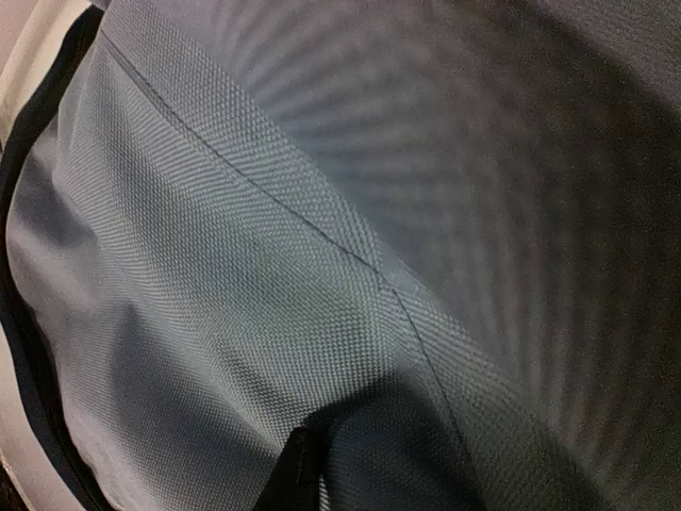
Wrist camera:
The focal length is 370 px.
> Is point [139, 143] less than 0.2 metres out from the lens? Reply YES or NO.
YES.
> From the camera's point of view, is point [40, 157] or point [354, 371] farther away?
point [40, 157]
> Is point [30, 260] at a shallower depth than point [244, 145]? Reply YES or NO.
NO.
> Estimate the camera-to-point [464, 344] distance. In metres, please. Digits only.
0.070
